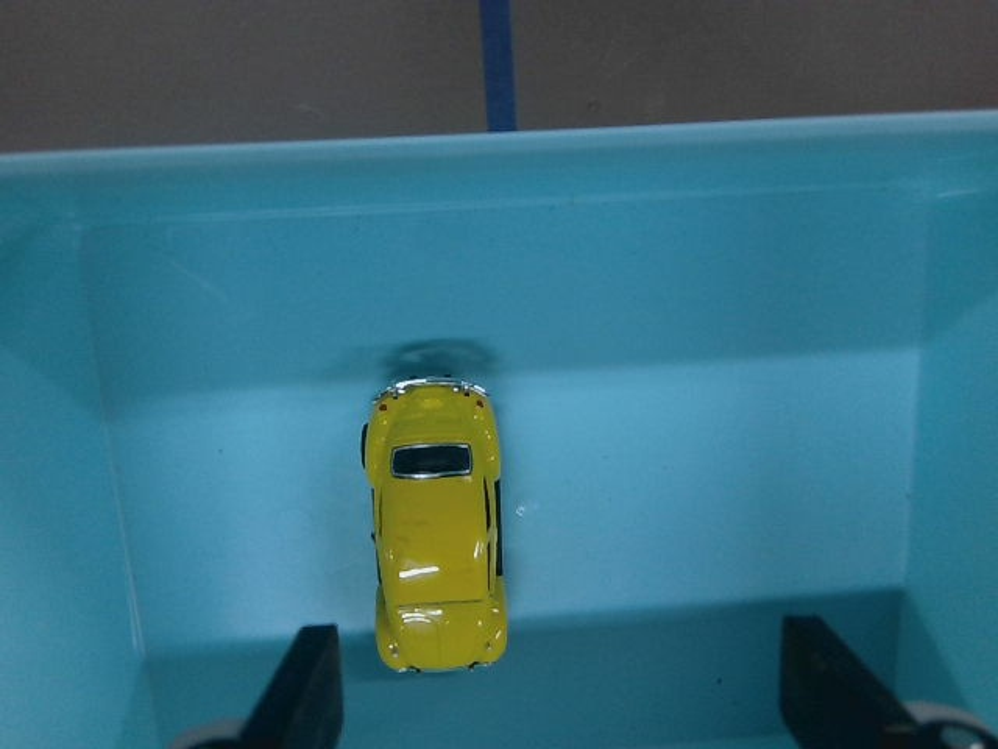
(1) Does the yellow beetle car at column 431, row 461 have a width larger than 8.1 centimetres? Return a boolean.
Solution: false
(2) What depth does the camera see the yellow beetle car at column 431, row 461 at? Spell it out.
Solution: twenty-two centimetres
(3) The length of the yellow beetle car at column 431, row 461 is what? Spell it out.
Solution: ten centimetres
